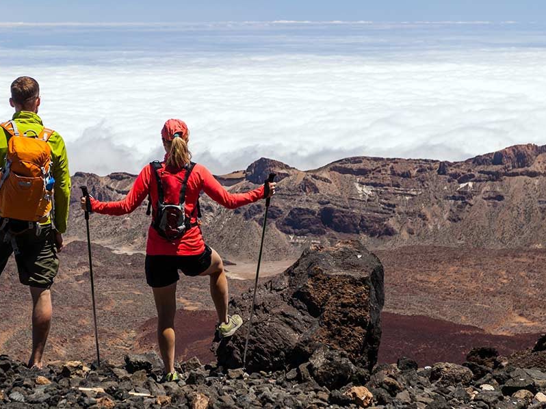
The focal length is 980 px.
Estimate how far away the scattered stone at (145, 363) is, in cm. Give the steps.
Edge pixels: (124, 364), (161, 361)
Physical size ≈ 39.1 cm
Apparent size = sqrt((161 - 124)^2 + (364 - 361)^2) = 37 px
Distance = focal length * physical size / apparent size = 980 * 39.1 / 37 = 1035.6 cm
